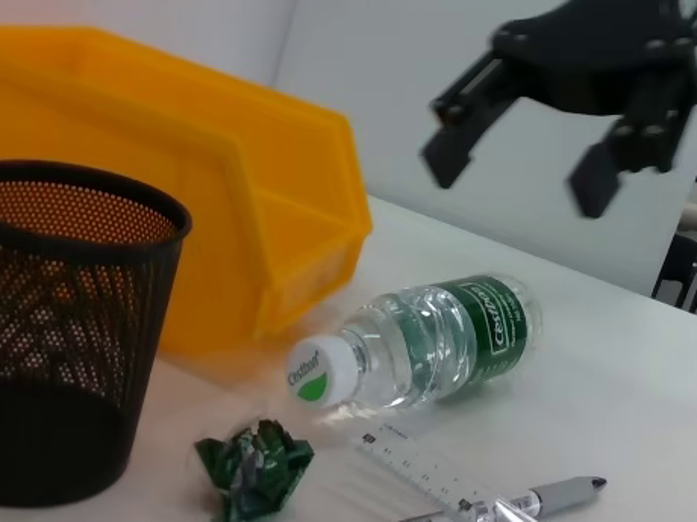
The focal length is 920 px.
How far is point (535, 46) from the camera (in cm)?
39.7
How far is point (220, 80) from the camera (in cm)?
56.5
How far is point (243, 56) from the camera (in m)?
0.822
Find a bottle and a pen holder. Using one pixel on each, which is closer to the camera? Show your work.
Bottle: pixel (420, 348), depth ≈ 46.0 cm
Pen holder: pixel (47, 332), depth ≈ 31.9 cm
Depths: 31.9 < 46.0
Answer: pen holder
